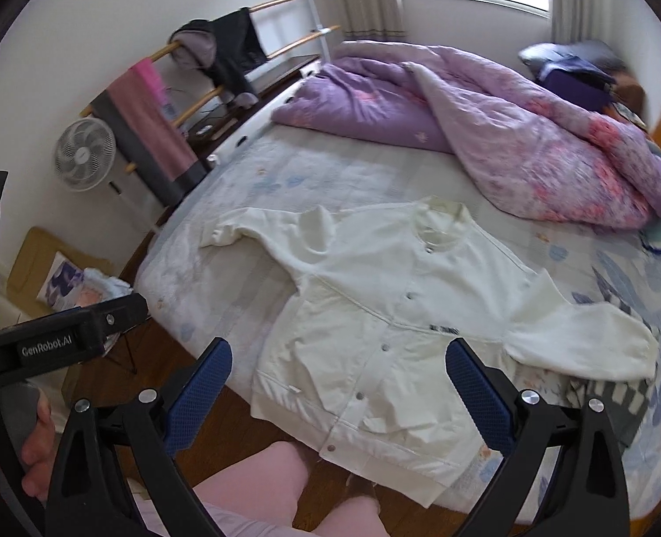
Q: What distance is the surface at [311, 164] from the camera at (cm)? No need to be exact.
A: About 90 cm.
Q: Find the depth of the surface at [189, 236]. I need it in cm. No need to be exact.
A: It's 85 cm away.
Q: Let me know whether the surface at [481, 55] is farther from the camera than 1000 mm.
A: yes
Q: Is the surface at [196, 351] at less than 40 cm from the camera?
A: no
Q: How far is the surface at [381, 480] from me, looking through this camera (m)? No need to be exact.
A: Roughly 0.40 m.
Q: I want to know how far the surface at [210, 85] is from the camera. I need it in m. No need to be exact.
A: Its depth is about 1.48 m.
